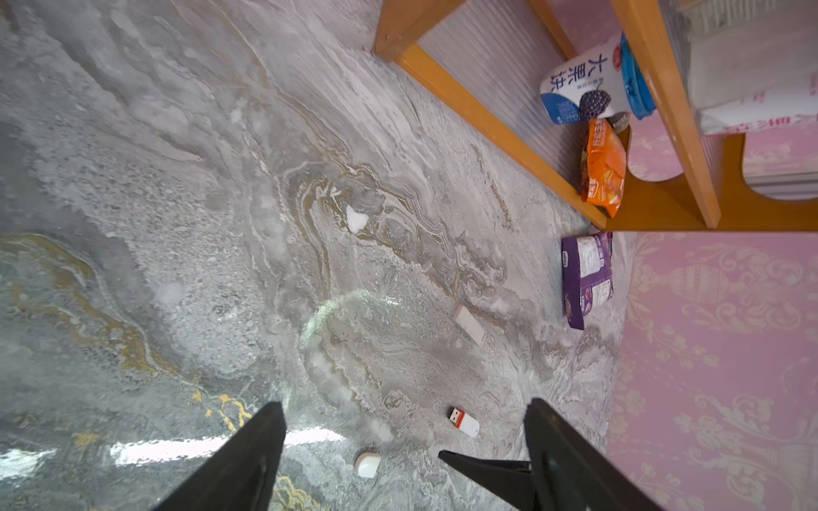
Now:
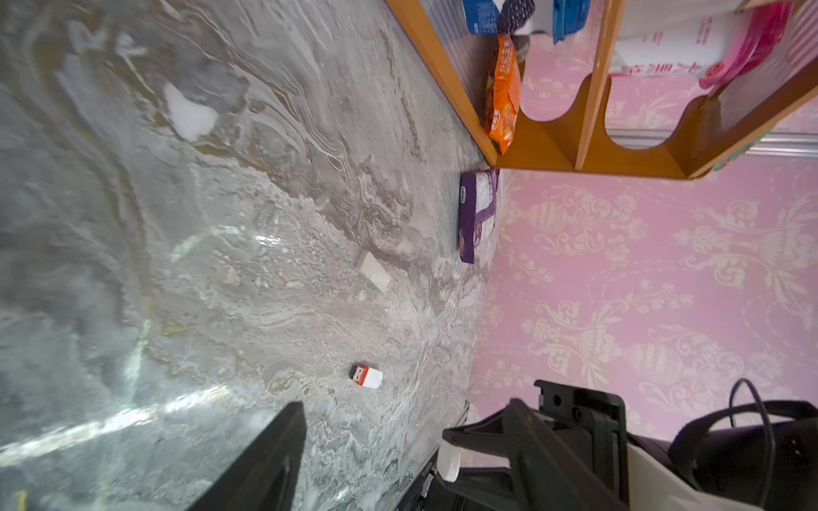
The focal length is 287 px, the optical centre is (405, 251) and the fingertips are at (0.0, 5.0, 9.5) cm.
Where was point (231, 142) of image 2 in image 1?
[374, 231]
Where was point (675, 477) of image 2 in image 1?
out of view
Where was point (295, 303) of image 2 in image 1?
[405, 339]
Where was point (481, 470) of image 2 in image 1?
out of view
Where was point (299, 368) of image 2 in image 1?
[406, 393]
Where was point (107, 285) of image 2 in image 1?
[312, 310]
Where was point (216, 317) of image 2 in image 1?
[357, 339]
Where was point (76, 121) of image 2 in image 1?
[312, 229]
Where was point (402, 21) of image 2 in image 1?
[487, 135]
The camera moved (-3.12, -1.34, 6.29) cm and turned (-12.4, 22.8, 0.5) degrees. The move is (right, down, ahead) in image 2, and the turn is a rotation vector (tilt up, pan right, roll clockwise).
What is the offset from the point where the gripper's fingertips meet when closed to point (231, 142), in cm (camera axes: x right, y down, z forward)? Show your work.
In image 1: (374, 231)
Lens distortion: small, but non-square pixels can throw off triangulation
Depth ≈ 14.4 cm
Right of the camera ≈ -8.7 cm
Down from the camera ≈ -5.1 cm
From the fingertips = (right, down, depth) − fingertips = (-8.7, -5.1, 14.4) − (0.0, 5.0, 9.5) = (-8.7, -10.1, 4.9) cm
Between the fingers? no
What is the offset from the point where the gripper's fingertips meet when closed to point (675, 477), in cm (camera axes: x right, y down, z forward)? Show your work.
In image 1: out of view, so can't triangulate
Depth ≈ 13.7 cm
Right of the camera ≈ 12.9 cm
Down from the camera ≈ 10.2 cm
From the fingertips = (right, down, depth) − fingertips = (12.9, 10.2, 13.7) − (0.0, 5.0, 9.5) = (12.9, 5.2, 4.2) cm
Between the fingers? no
